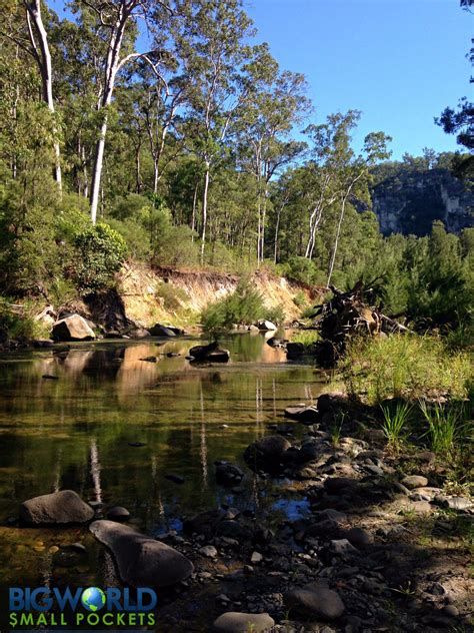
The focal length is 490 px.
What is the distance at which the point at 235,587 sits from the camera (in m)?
3.17

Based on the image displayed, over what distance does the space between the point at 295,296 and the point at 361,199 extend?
13427 mm

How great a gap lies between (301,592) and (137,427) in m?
4.74

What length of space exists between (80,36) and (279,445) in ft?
125

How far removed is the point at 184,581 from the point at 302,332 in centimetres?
2281

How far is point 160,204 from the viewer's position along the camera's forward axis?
3612 cm

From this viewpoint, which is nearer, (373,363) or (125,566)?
(125,566)

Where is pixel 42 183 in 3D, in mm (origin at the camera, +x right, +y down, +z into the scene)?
(-8033, -5472, 20422)

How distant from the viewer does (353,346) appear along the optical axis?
9.92 meters

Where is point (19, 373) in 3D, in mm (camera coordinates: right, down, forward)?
(-5223, 1357, 11875)

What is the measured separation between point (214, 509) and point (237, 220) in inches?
2008

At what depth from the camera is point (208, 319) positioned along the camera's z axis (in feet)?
79.1

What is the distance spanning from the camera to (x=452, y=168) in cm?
1989

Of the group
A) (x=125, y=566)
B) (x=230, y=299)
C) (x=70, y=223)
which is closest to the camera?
(x=125, y=566)

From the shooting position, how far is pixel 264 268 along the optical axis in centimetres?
4331

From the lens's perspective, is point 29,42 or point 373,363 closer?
point 373,363

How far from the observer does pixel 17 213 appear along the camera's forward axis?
771 inches

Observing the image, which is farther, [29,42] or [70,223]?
[29,42]

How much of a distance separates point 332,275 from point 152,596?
51.9m

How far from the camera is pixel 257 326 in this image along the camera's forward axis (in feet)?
103

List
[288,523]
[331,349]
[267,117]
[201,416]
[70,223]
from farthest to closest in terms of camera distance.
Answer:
[267,117], [70,223], [331,349], [201,416], [288,523]

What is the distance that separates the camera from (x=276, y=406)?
9047mm

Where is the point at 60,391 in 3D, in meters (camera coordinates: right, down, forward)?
(-3.53, 1.49, 9.89)
